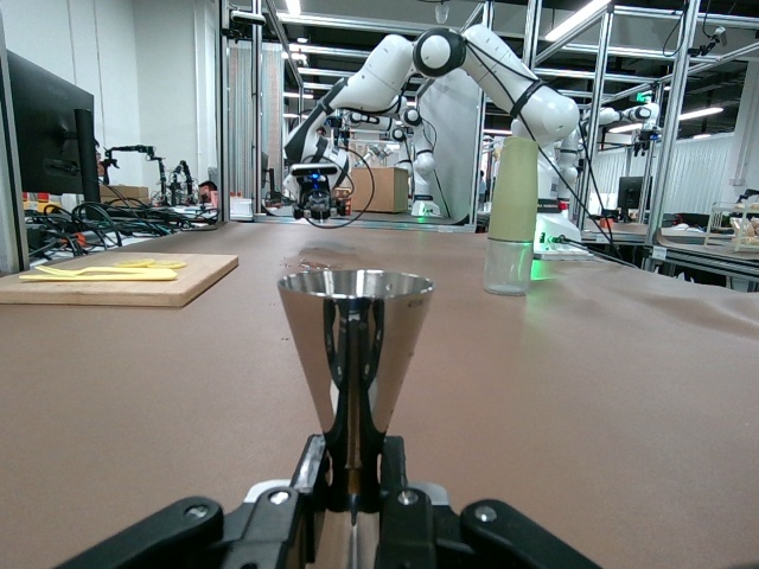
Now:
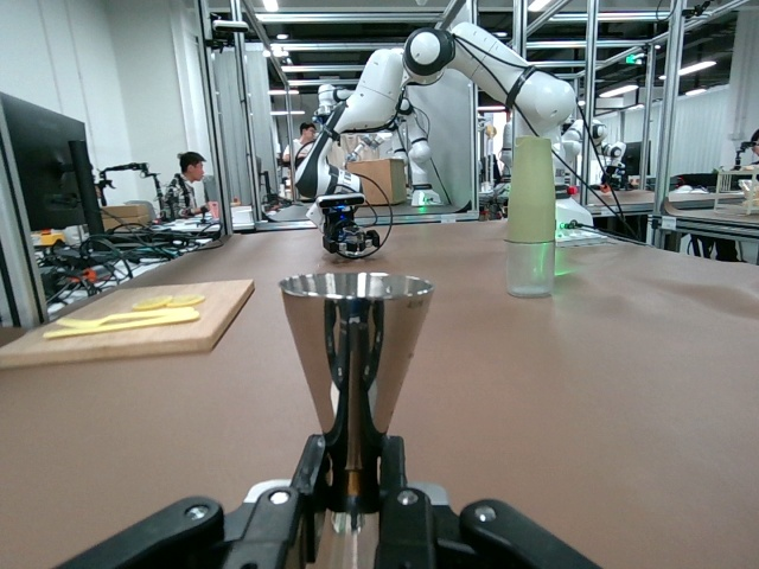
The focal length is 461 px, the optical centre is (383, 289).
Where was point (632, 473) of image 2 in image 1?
[562, 432]
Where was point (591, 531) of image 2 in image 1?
[508, 471]
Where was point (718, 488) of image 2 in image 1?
[639, 450]
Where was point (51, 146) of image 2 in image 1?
[57, 112]
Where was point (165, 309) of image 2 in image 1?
[144, 269]
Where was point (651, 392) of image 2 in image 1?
[599, 375]
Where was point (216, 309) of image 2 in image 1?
[195, 274]
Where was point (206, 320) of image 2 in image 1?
[183, 281]
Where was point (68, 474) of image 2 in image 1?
[16, 387]
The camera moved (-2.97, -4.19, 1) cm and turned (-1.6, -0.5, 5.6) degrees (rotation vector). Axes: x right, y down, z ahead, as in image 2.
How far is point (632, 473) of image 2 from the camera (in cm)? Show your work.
Match in image 1: (562, 432)
Lens distortion: small
Corrected for the turn = (562, 432) rotated by (1.6, 0.5, -5.6) degrees = (578, 400)
Shift in y = 400 - 473 = -73 px
Pixels from centre = 400 - 289 = 111 px
Depth = (focal length * move down - pixels from centre * move ahead) / shift = (461 * (-4.19) - 111 * 1) / (-73) = (-1931.59 - 111) / (-73) = -2042.59 / (-73) = 28.0 cm
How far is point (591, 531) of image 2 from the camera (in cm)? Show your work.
Match in image 1: (508, 471)
Lens distortion: small
Corrected for the turn = (508, 471) rotated by (1.6, 0.5, -5.6) degrees = (527, 444)
Shift in y = 444 - 531 = -87 px
Pixels from centre = 444 - 289 = 155 px
Depth = (focal length * move down - pixels from centre * move ahead) / shift = (461 * (-4.19) - 155 * 1) / (-87) = (-1931.59 - 155) / (-87) = -2086.59 / (-87) = 24.0 cm
